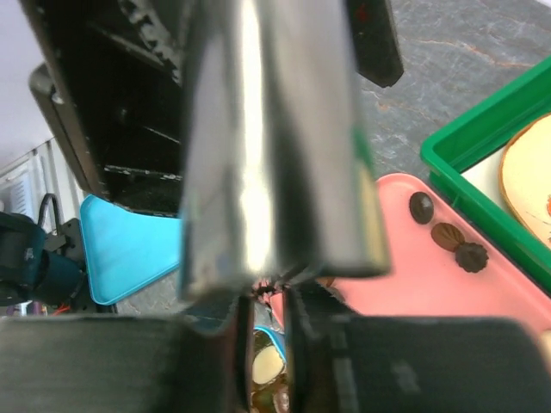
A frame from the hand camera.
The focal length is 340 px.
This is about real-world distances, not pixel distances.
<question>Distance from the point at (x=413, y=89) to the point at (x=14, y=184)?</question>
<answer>approx 67.5 centimeters</answer>
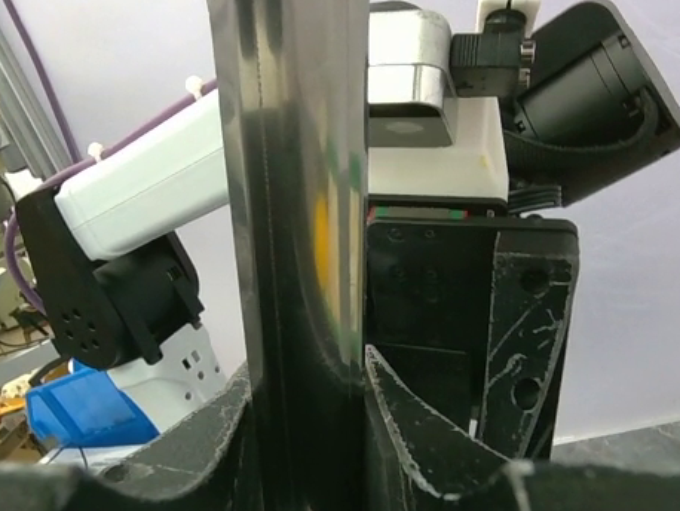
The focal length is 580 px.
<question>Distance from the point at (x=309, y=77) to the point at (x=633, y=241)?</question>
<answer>approx 64.7 centimeters</answer>
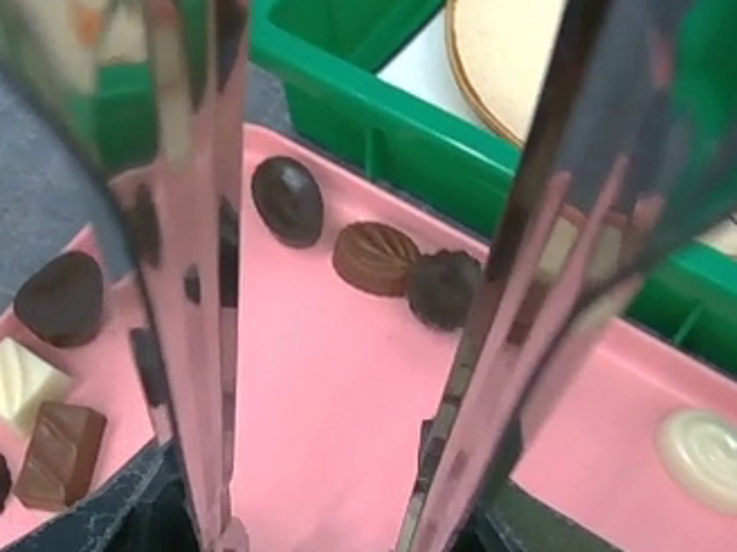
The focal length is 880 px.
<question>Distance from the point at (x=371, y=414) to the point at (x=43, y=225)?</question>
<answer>approx 15.1 centimeters</answer>
